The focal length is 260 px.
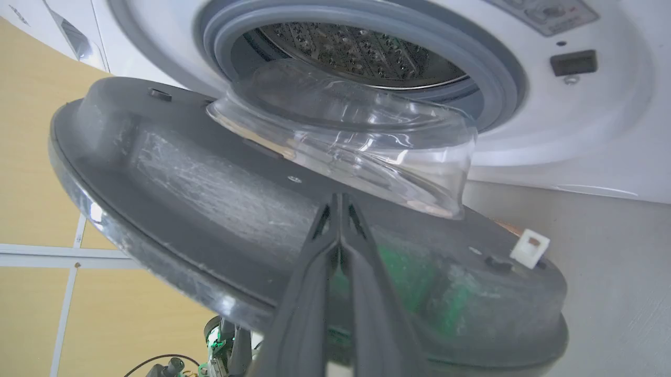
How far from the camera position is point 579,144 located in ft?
0.805

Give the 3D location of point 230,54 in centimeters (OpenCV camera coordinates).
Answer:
(-11.5, -14.7, 28.6)

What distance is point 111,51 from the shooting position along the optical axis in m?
0.317

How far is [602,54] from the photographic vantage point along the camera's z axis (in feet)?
0.440

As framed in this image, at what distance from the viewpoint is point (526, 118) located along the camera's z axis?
0.246 meters

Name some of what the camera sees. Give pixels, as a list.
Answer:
- glass bowl [356, 131]
- rubber ring [493, 68]

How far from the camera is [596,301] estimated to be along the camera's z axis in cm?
43.9

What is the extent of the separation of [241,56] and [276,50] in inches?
2.98

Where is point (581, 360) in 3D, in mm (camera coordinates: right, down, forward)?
(451, 320, 437)

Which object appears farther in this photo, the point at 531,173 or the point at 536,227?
the point at 536,227

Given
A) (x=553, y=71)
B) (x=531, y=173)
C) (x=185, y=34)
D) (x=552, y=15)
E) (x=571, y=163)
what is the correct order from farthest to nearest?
(x=531, y=173)
(x=571, y=163)
(x=185, y=34)
(x=553, y=71)
(x=552, y=15)

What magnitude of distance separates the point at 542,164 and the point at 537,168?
0.032 m

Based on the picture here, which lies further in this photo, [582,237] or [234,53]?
[582,237]

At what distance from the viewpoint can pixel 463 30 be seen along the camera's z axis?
0.503 feet

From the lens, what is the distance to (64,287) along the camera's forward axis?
2.953 ft

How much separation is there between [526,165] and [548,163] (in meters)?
0.036

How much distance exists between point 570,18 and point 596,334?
1.924 feet

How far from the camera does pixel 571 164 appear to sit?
301mm
